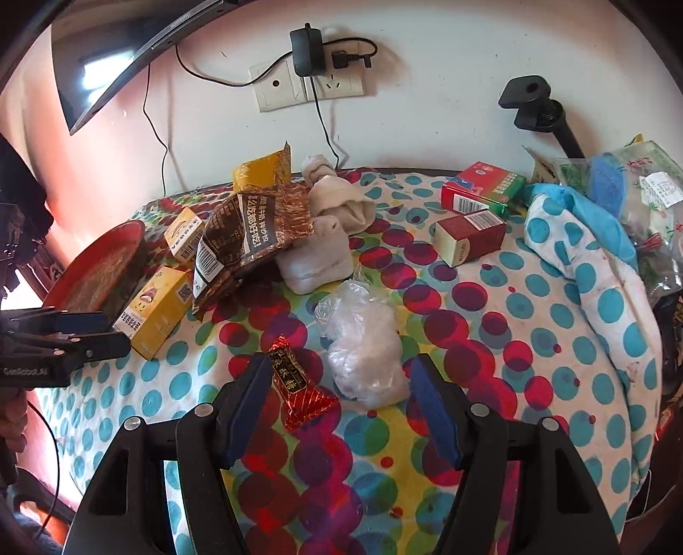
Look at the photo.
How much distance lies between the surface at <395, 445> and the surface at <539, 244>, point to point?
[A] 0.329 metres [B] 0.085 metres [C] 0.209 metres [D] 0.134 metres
C
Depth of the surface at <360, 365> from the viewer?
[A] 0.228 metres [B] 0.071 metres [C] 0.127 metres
C
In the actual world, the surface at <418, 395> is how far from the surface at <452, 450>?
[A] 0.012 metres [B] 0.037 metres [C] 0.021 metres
B
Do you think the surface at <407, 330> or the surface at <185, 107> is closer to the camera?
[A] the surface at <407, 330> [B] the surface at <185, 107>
A
